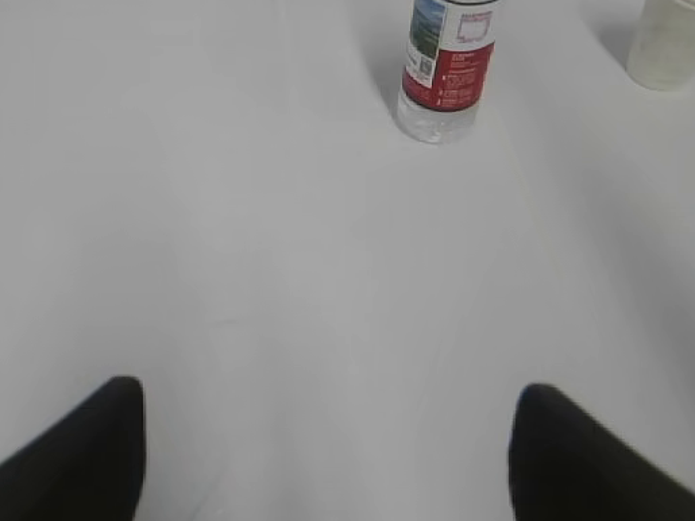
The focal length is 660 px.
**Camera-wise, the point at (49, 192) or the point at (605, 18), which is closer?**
the point at (49, 192)

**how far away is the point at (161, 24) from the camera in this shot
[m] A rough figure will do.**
0.59 metres

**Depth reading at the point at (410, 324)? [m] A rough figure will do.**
0.40 metres

